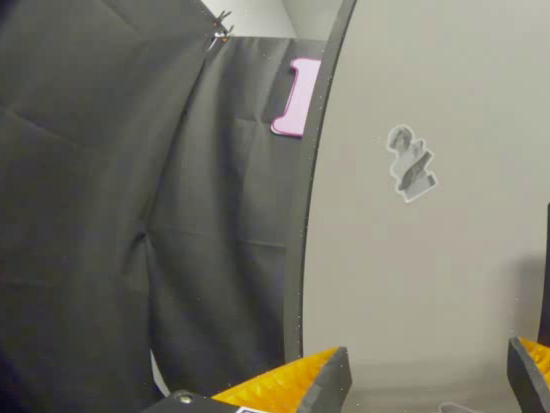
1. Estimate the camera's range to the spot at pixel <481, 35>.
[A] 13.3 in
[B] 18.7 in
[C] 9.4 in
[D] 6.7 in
[D] 6.7 in
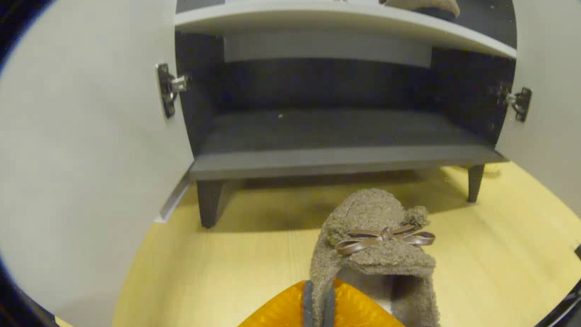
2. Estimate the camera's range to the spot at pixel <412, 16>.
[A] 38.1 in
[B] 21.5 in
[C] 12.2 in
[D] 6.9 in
[D] 6.9 in
